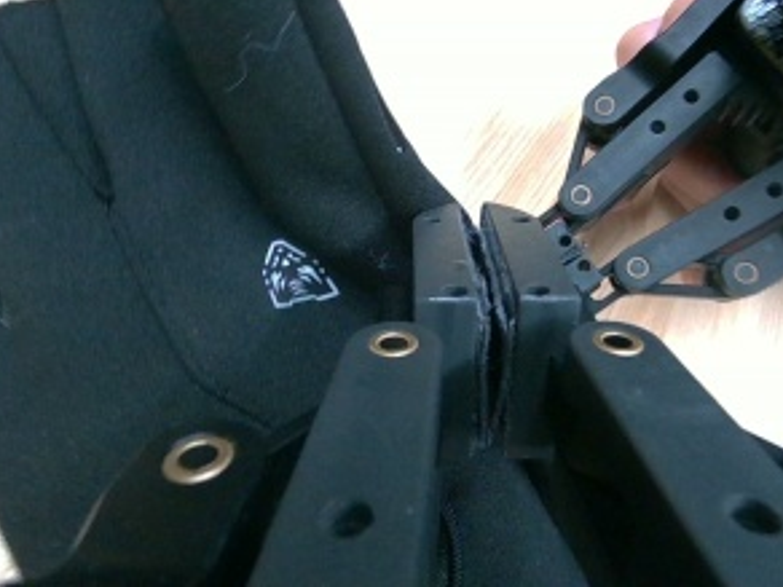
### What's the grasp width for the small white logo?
about 1.4 centimeters

